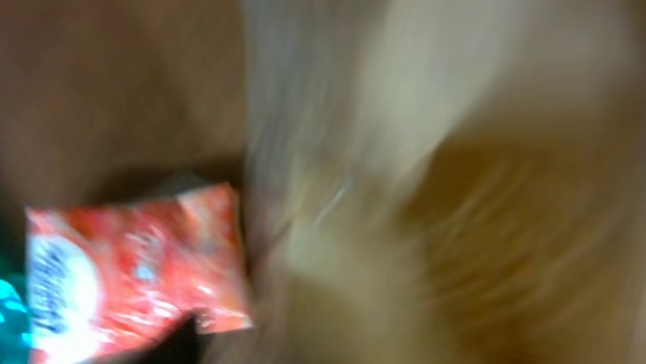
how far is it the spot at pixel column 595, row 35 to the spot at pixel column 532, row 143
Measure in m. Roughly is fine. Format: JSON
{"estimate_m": 0.08}
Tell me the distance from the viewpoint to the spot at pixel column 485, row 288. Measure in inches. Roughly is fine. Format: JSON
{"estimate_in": 7}
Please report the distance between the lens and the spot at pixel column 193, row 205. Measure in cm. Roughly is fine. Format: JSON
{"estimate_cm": 15}
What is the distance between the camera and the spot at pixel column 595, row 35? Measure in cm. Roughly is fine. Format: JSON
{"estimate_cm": 22}
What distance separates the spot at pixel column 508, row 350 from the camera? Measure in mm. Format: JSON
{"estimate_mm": 176}
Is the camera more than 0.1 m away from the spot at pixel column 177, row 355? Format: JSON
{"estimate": false}
